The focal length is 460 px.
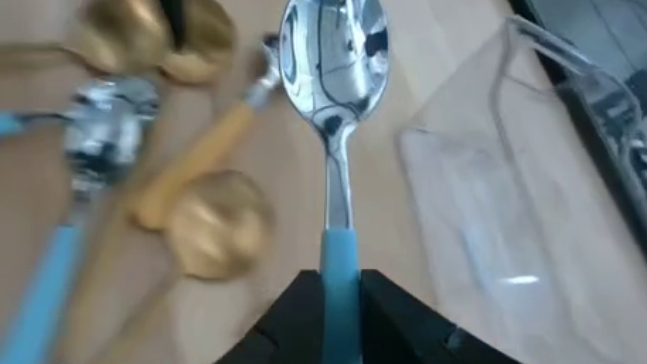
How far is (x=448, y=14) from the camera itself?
511mm

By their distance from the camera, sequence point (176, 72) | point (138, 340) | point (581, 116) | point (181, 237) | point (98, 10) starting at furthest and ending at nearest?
point (581, 116) → point (176, 72) → point (98, 10) → point (181, 237) → point (138, 340)

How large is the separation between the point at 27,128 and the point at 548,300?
386 millimetres

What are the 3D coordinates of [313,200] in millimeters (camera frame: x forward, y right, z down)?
(276, -7, 11)

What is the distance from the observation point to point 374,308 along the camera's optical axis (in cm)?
8.5

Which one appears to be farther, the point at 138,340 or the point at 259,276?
the point at 259,276

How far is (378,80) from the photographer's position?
11.7cm

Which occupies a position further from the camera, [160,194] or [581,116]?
[581,116]

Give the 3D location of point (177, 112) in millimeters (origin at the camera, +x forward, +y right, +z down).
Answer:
(245, -79, -37)

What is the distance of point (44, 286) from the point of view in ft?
0.552

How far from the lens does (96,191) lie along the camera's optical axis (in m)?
0.199

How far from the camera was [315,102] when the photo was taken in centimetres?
11.3

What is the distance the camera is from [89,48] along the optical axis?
22.1 centimetres

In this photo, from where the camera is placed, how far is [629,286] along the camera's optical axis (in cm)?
47.8

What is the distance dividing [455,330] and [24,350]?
0.516 feet

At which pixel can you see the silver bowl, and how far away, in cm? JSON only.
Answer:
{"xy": [331, 37], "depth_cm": 11.4}

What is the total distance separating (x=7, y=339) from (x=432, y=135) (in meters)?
0.322

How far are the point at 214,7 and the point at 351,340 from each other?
0.732 ft
